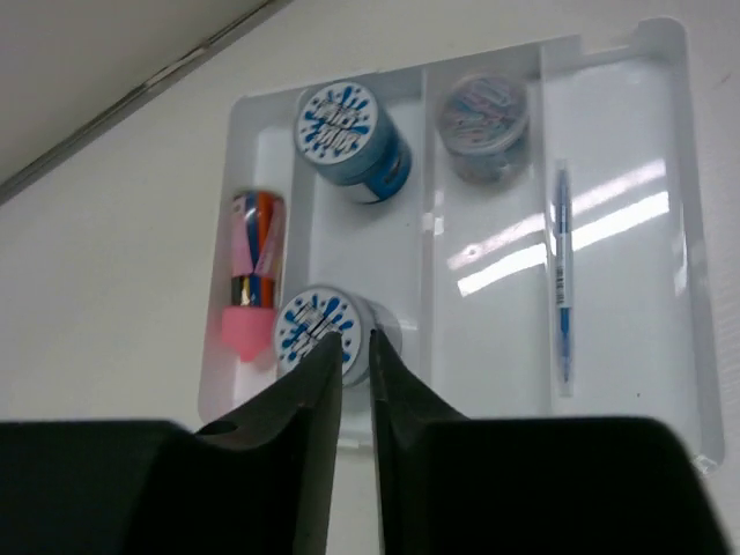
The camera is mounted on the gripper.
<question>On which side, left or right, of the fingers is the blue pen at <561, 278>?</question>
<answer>right</answer>
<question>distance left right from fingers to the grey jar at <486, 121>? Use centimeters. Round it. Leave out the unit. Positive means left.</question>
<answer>-8</answer>
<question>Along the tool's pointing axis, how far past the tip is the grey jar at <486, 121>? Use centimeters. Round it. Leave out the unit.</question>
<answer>18</answer>
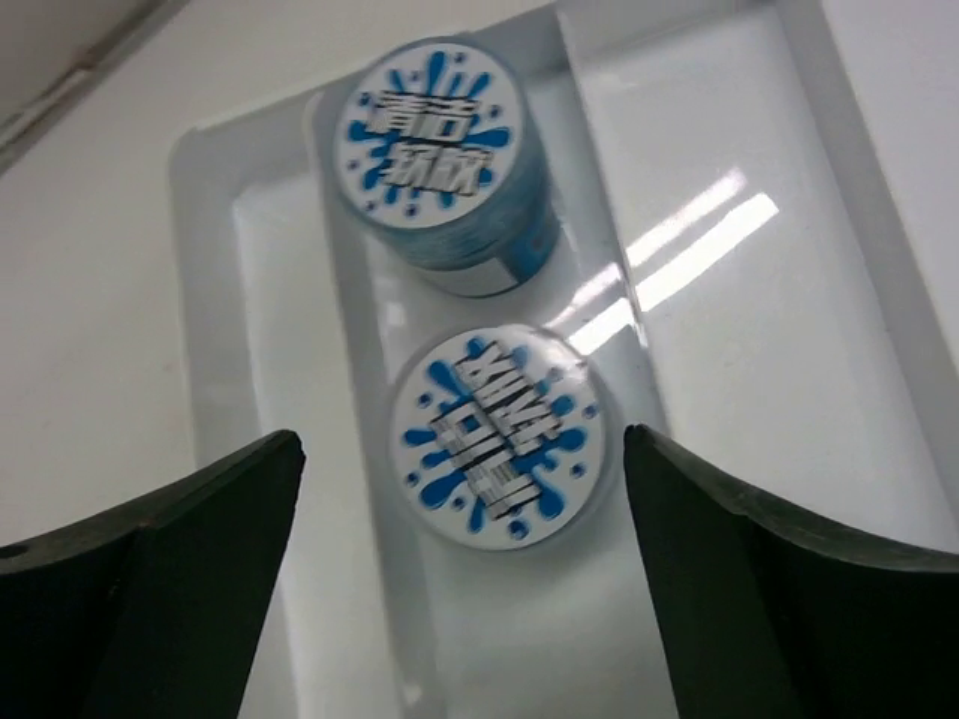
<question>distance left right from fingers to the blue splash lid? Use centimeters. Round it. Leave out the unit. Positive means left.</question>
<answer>-1</answer>
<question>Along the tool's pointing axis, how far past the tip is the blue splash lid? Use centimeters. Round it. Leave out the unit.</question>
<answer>3</answer>
